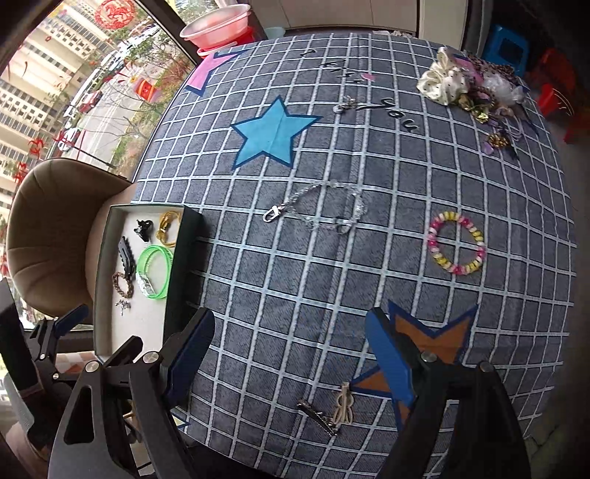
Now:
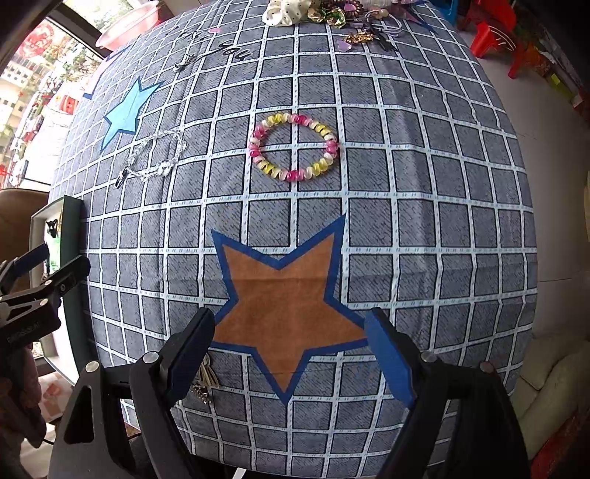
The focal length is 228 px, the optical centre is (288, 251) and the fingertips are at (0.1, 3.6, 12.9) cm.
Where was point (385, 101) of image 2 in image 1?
[511, 214]
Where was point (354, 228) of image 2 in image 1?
[481, 314]
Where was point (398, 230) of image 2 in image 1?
[502, 318]
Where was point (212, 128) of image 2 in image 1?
[393, 201]
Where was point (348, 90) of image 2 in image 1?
[491, 199]
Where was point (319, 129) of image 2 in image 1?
[476, 234]
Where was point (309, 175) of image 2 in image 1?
[466, 272]
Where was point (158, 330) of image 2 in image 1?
[303, 374]
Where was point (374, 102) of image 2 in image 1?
[506, 215]
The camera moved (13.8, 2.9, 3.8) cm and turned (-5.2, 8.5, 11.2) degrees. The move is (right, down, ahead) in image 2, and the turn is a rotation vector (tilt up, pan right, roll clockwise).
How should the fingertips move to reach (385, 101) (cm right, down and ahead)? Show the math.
Match in image 1: (511, 214)
Lens distortion: too large to triangulate
Estimated depth: about 16.4 cm
Right of the camera: about 9.0 cm
Down from the camera: about -14.1 cm
Offset = (right, down, depth) - fingertips = (9.0, -14.1, 16.4) - (0.1, 3.6, 12.9) = (8.9, -17.7, 3.5) cm
Would the fingertips close on that exact spot? no
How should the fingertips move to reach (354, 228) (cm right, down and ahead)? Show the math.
Match in image 1: (481, 314)
Lens distortion: too large to triangulate
Estimated depth: about 16.6 cm
Right of the camera: about 4.9 cm
Down from the camera: about -1.8 cm
Offset = (right, down, depth) - fingertips = (4.9, -1.8, 16.6) - (0.1, 3.6, 12.9) = (4.8, -5.4, 3.7) cm
Would the fingertips close on that exact spot? no
